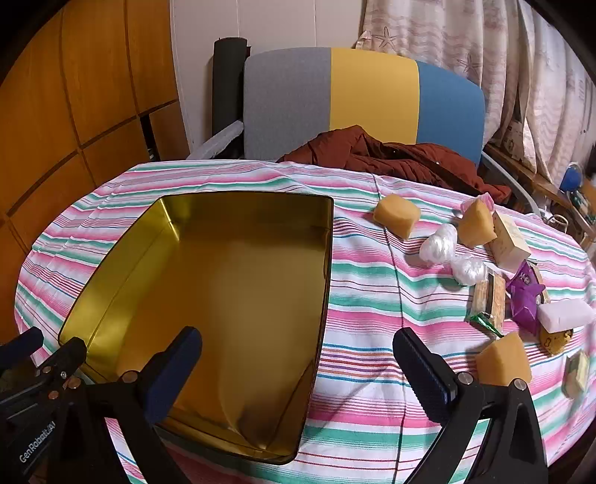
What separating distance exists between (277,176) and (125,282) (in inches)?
12.41

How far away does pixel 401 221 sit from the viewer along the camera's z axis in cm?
28.3

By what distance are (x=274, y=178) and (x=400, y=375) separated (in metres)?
0.367

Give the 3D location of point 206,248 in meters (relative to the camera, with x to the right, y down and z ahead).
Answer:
(-0.123, -0.017, 0.297)

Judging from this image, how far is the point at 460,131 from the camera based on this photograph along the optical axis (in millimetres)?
708

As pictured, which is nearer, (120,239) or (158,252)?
(120,239)

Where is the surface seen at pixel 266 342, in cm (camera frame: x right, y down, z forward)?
(-2.8, 7.6, 20.5)

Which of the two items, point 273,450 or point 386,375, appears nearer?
point 273,450

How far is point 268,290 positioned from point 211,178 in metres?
0.322

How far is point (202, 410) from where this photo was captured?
0.515 ft

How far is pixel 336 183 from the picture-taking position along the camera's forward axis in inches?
15.68

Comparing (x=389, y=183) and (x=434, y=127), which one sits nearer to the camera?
(x=389, y=183)

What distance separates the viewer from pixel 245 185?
0.407 meters

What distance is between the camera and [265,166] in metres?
0.450

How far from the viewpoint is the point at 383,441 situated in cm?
13.0

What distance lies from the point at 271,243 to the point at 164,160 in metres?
1.115

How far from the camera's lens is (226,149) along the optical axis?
950 mm

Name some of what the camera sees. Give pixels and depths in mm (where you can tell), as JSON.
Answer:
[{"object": "red-brown garment", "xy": [391, 156], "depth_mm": 542}, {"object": "tin", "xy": [326, 261], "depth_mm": 203}, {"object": "cracker packet", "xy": [488, 298], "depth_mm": 197}, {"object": "thin dark cord", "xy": [394, 261]}, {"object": "white block", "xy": [566, 315]}, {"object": "purple packet", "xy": [525, 298]}]
